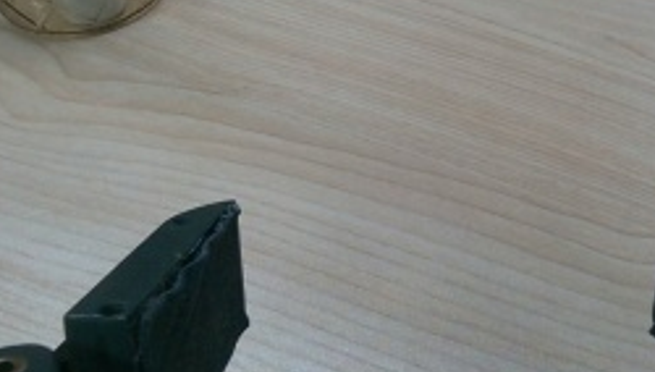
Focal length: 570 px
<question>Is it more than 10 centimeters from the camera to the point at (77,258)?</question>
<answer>Yes.</answer>
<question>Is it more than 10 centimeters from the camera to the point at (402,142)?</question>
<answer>Yes.</answer>
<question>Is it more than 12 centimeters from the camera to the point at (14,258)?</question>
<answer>Yes.</answer>
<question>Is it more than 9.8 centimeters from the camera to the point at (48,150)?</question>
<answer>Yes.</answer>
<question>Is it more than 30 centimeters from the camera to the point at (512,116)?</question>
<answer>No.</answer>
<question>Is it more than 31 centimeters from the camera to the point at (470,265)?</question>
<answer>No.</answer>
